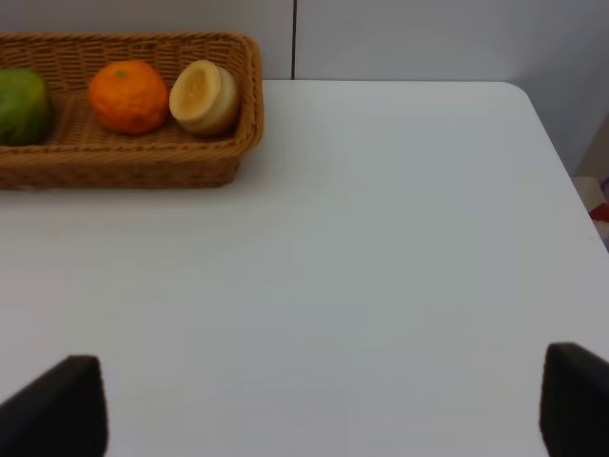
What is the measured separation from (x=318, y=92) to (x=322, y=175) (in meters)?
0.149

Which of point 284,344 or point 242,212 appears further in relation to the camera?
point 242,212

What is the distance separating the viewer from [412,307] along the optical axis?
46.1 centimetres

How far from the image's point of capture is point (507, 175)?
57.8 centimetres

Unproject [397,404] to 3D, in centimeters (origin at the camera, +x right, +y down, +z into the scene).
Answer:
(6.6, 12.0, 40.2)

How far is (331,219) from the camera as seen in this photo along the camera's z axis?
52.9cm

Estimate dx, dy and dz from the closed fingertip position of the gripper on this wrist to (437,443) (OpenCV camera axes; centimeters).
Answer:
(8.4, 10.9, 26.4)

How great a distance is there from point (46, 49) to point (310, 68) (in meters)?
0.286

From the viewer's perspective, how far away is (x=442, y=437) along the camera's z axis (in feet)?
1.268

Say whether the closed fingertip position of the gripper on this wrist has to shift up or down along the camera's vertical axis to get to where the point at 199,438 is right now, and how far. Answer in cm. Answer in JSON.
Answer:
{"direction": "down", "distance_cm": 10.6}

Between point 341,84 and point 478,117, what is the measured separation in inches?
6.45

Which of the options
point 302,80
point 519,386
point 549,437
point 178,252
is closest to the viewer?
point 549,437

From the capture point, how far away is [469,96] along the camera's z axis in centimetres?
67.6

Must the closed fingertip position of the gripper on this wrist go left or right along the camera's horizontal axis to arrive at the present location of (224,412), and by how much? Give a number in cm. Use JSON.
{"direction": "left", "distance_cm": 5.9}

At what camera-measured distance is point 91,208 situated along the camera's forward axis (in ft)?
1.741

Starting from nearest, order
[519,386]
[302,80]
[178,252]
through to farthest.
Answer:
[519,386]
[178,252]
[302,80]

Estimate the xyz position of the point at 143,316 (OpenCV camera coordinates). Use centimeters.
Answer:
(-12.5, 6.6, 45.0)

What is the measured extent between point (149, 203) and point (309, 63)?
265 millimetres

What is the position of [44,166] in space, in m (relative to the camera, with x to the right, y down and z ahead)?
(-0.217, -0.056, 0.484)

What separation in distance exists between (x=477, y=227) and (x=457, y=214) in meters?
0.022

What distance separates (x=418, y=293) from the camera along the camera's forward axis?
1.542ft

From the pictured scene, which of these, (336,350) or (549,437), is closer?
(549,437)

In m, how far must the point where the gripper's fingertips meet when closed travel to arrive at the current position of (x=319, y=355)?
0.314

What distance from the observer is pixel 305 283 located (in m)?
0.476

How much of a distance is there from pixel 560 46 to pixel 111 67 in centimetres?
49.4

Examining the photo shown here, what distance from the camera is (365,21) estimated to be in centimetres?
63.5
